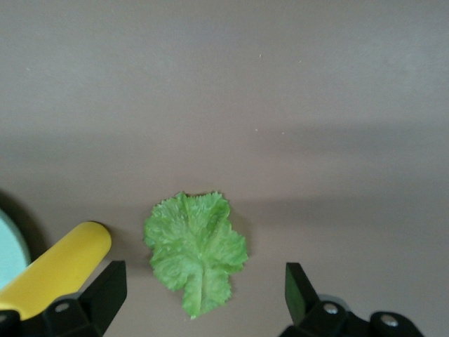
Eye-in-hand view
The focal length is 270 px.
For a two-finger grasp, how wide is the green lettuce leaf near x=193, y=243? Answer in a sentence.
The real width of the green lettuce leaf near x=193, y=243 is roughly 108 mm.
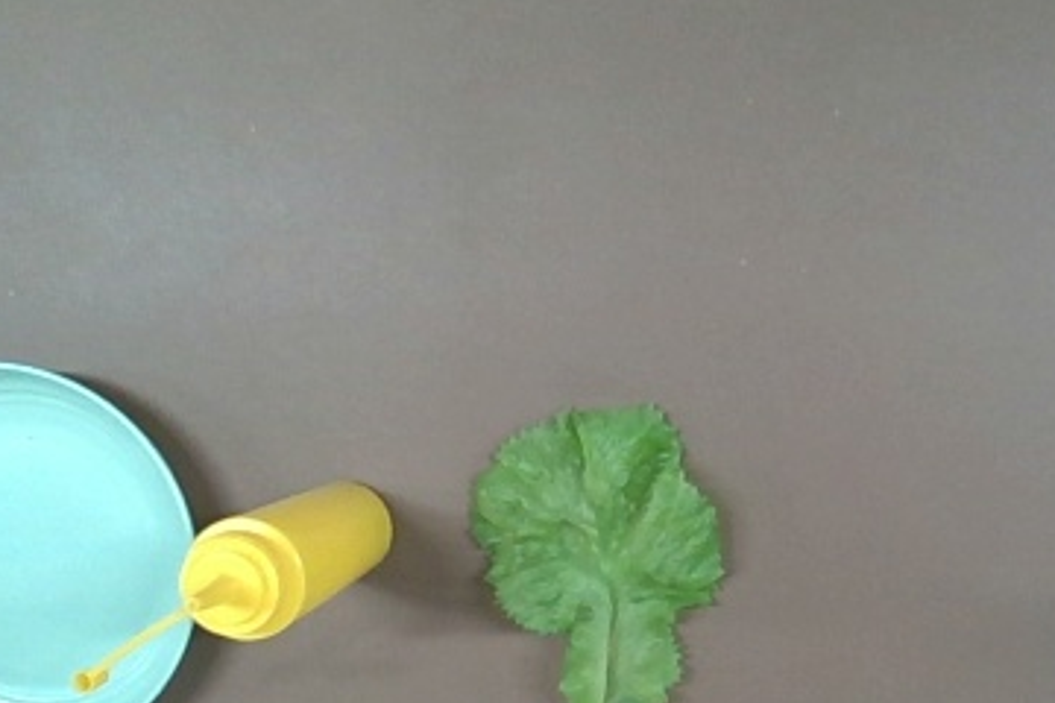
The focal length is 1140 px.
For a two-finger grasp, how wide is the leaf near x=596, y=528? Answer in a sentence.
The real width of the leaf near x=596, y=528 is roughly 110 mm.
